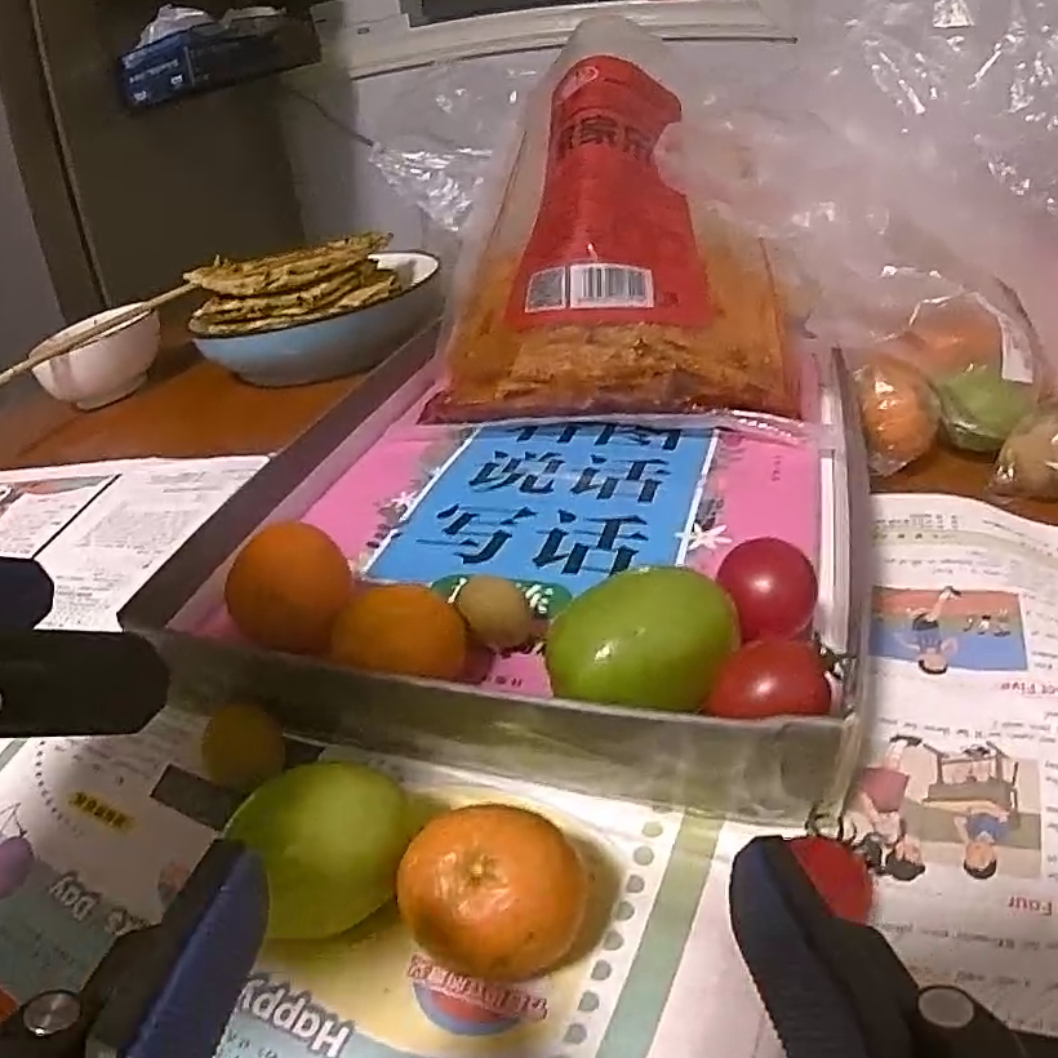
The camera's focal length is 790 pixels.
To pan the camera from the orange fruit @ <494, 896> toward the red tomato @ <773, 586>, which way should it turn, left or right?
Right

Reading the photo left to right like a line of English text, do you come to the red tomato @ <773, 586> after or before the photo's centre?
After

